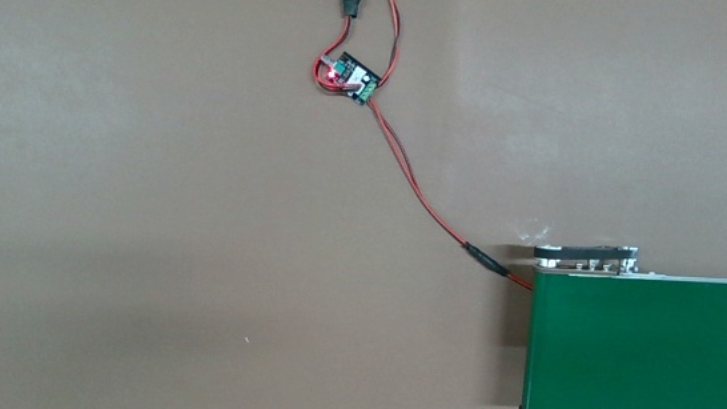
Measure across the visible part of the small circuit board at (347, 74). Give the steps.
Physical size ≈ 5.0 cm
Endpoints: (334, 64), (372, 93)
Size in pixels = √((372 - 334)² + (93 - 64)²) = 48 px
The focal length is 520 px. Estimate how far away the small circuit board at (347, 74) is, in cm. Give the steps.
Distance = focal length · physical size / size in pixels = 520 · 5.0 / 48 = 54.2 cm
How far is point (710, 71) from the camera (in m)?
0.569
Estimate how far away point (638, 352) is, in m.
0.529
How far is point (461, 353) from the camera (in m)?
0.593
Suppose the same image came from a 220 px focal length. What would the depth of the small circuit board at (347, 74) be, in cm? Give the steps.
Distance = focal length · physical size / size in pixels = 220 · 5.0 / 48 = 22.9 cm
